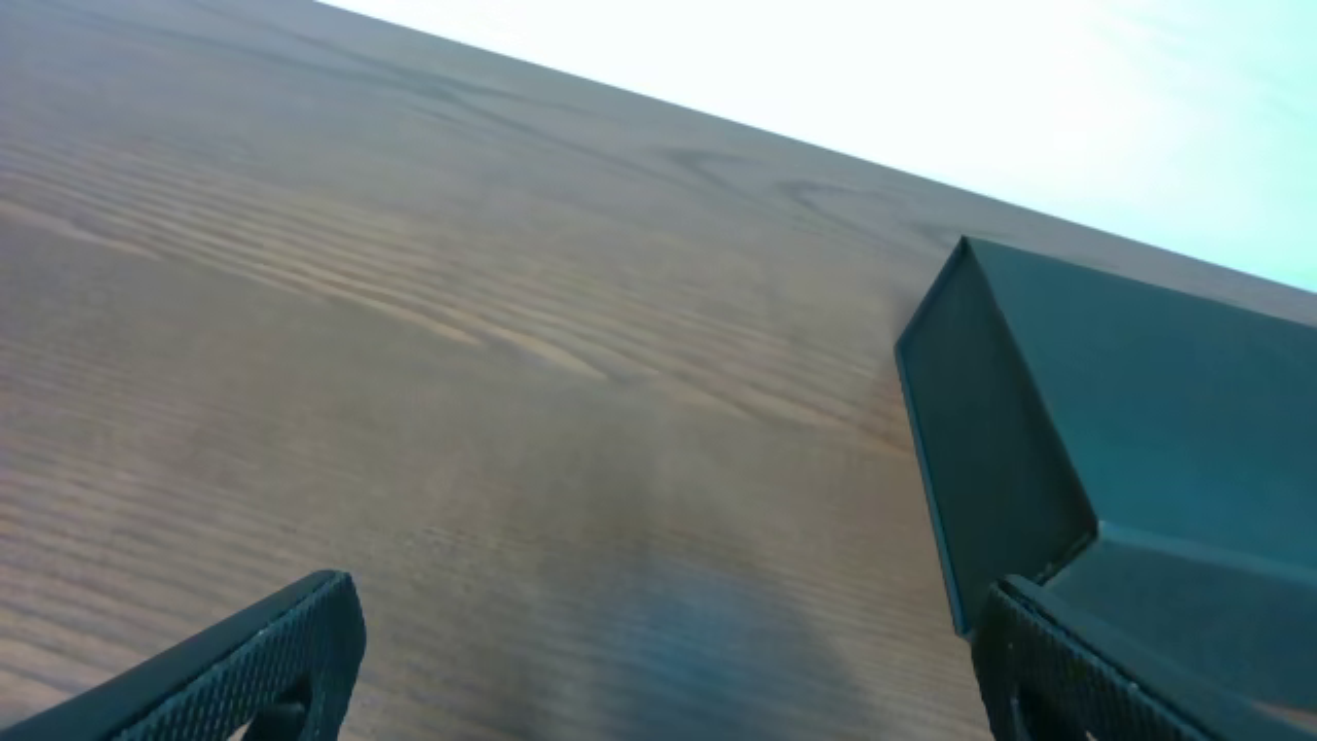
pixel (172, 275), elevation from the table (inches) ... 0.0
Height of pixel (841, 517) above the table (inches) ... 0.0
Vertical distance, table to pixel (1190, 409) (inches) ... 3.4
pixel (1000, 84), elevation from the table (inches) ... 3.4
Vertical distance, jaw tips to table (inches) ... 5.6
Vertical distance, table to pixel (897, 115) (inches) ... 1.6
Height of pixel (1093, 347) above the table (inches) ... 3.4
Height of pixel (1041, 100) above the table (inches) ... 3.3
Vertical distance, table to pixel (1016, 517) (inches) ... 2.1
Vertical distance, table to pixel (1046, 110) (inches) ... 3.1
